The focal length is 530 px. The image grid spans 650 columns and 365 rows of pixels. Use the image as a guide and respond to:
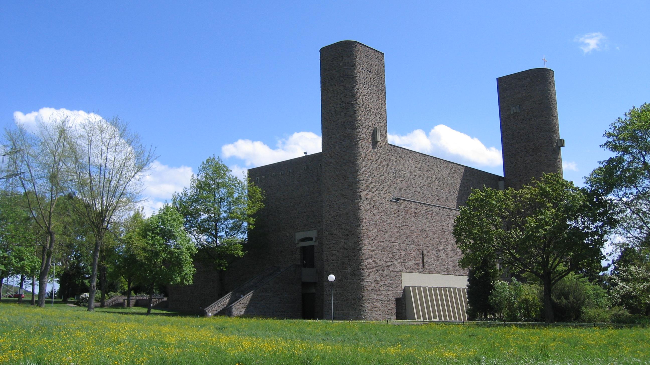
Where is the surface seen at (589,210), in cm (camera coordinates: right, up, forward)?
(1309, -139, 2644)

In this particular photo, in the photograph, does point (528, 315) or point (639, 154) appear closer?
point (639, 154)

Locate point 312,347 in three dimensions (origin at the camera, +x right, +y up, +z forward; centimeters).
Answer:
(-32, -414, 1337)

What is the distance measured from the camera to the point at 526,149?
47781 millimetres

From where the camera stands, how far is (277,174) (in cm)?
4225

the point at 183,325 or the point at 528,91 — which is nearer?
the point at 183,325

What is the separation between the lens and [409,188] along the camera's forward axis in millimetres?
39688

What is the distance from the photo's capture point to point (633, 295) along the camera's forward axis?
3412cm

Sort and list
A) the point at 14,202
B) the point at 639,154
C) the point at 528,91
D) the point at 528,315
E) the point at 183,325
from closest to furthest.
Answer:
the point at 183,325, the point at 639,154, the point at 528,315, the point at 14,202, the point at 528,91

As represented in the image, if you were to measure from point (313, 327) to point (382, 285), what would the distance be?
11.9 m

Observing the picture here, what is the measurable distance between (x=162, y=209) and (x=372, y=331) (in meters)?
21.7

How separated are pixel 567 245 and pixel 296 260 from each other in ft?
63.1

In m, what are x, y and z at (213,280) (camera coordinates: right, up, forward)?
(-9.17, -8.07, 43.88)

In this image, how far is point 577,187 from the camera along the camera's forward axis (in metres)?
28.1

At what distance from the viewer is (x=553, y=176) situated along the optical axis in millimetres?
29125

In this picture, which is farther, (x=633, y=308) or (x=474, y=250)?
(x=633, y=308)

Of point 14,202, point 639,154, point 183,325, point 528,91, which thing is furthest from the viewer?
point 528,91

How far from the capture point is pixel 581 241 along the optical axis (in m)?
26.0

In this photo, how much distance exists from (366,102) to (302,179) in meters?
8.47

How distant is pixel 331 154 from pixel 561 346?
72.6 ft

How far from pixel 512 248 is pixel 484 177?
19.8 metres

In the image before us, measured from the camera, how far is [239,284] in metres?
42.9

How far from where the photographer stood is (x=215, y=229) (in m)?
39.6
